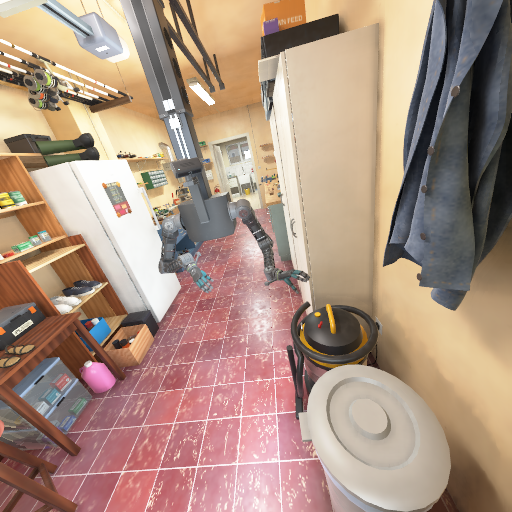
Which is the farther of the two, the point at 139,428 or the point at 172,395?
the point at 172,395

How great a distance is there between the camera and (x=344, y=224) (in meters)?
1.15

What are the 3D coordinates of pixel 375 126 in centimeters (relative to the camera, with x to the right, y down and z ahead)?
(54.1, -58.7, 95.6)

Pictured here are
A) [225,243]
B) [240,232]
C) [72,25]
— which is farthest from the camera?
[240,232]

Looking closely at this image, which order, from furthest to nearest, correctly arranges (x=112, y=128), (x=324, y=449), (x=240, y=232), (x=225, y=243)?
(x=240, y=232) > (x=225, y=243) > (x=112, y=128) > (x=324, y=449)

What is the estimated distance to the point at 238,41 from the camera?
2479mm

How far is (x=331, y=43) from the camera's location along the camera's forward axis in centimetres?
84.0

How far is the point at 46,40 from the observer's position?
5.870 feet

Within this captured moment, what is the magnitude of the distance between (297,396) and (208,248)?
346.6 centimetres

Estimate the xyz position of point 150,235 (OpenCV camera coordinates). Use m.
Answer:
(-1.242, -0.241, 2.483)

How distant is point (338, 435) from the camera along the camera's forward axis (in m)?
0.65

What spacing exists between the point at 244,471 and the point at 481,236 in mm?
1469

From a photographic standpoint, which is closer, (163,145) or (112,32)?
(112,32)

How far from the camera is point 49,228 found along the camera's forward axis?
6.167 feet

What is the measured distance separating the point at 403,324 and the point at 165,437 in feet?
5.18

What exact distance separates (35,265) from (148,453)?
153.0 cm

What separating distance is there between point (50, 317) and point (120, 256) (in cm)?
68.0

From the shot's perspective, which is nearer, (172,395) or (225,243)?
(172,395)

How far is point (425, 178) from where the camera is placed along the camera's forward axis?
1.516ft

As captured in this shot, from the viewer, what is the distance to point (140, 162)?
3.85 meters

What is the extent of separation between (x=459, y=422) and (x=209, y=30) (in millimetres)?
3456

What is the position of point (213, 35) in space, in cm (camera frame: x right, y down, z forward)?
(-45.4, -235.8, 225.6)

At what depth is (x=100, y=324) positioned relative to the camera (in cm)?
195.5
